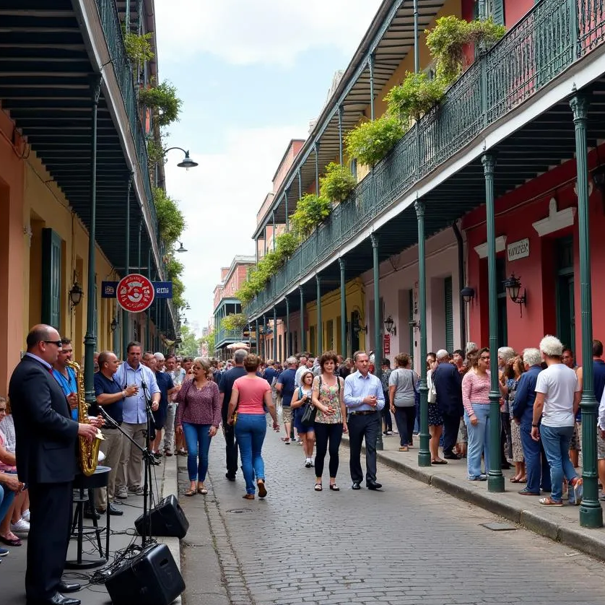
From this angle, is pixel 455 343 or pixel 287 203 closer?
pixel 455 343

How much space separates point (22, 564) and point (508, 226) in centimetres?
1133

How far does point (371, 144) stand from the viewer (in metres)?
18.1

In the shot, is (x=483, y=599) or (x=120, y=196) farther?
(x=120, y=196)

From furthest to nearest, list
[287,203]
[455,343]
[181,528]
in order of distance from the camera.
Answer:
1. [287,203]
2. [455,343]
3. [181,528]

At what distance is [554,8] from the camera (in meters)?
10.3

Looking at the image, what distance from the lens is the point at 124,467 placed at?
1079 centimetres

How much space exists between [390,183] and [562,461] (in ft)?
29.5

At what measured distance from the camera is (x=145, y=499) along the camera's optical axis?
7171 mm

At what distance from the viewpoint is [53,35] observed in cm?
805

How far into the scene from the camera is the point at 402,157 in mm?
17000

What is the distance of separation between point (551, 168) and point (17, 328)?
7999 millimetres

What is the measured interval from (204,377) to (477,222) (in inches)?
316

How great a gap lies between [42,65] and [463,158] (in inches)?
249

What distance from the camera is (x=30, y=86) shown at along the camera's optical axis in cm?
956

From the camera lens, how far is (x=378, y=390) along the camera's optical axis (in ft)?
39.3

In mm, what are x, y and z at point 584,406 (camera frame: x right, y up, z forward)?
(2662, -984, 8854)

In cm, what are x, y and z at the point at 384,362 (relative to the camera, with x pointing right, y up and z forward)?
(186, -136, 2120)

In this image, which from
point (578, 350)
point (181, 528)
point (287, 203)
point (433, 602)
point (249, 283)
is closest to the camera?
point (433, 602)

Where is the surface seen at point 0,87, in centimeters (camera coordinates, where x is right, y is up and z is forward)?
(-315, 224, 966)

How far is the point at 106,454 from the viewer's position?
10131 mm

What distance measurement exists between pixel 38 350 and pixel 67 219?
444 inches

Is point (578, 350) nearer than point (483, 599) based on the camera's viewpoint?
No
